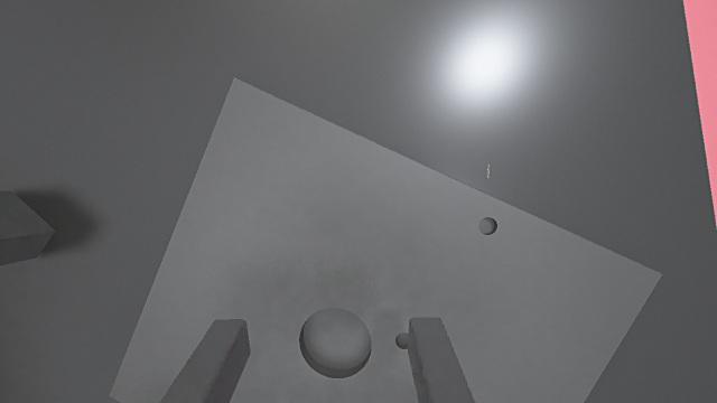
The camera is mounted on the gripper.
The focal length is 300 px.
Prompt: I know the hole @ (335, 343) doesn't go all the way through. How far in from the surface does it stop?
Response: 0.7 centimetres

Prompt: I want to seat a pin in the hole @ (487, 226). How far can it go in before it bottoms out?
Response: 0.4 centimetres

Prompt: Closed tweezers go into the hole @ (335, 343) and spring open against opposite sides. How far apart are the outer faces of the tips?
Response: 3.6 centimetres

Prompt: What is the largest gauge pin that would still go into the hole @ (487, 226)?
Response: 0.8 centimetres

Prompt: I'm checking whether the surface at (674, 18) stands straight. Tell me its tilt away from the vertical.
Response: 90 degrees

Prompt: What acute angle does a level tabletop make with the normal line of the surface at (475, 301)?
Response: 90 degrees

